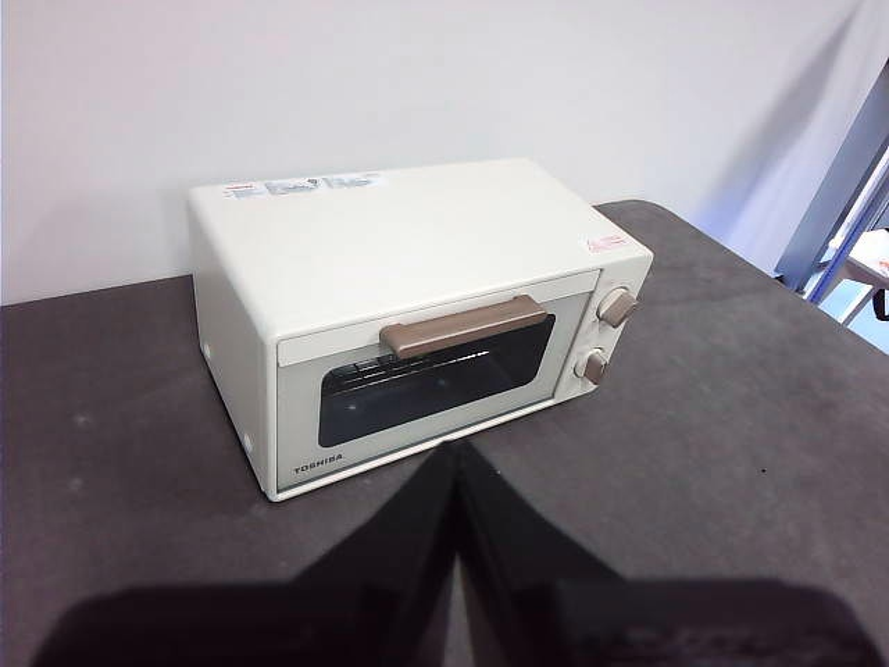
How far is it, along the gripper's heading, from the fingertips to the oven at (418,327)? 32.6 centimeters
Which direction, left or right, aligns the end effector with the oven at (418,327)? left
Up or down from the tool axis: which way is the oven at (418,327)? down
